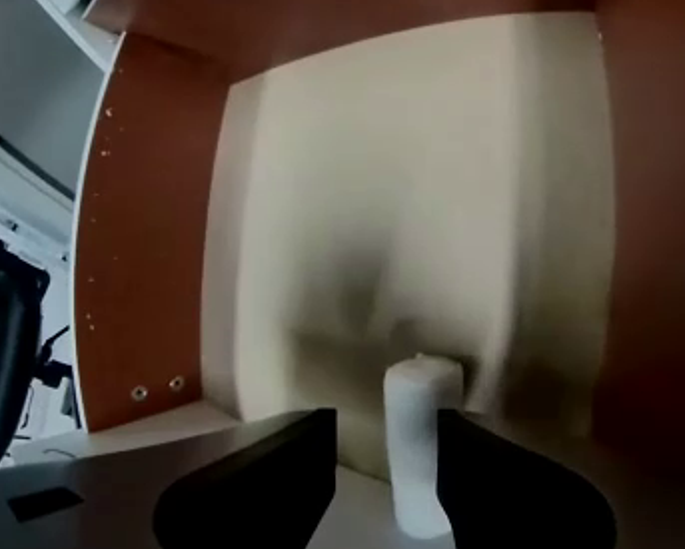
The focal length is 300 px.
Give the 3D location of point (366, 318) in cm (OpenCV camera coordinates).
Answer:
(1.3, 2.4, 16.4)

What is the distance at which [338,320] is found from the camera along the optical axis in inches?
6.82

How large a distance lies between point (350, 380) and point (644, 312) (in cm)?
14.5

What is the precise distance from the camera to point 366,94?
16.5 centimetres

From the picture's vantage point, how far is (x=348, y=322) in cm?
17.0

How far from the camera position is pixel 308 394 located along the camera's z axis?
0.607 feet

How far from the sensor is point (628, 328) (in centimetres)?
8.0

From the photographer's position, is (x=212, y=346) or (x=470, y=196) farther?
(x=212, y=346)

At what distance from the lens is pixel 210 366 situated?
238 mm

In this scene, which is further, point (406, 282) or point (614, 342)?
point (406, 282)

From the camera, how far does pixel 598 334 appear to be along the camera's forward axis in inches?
4.05

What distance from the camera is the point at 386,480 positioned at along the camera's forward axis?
0.158 meters

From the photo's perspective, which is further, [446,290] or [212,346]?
[212,346]

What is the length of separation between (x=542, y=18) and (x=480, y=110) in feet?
0.223

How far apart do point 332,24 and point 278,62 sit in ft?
0.203

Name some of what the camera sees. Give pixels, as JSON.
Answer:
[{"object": "small white cylinder", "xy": [418, 436]}]

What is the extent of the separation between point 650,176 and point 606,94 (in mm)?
69

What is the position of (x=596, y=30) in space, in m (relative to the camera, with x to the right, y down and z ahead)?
(0.124, -0.126, 0.093)
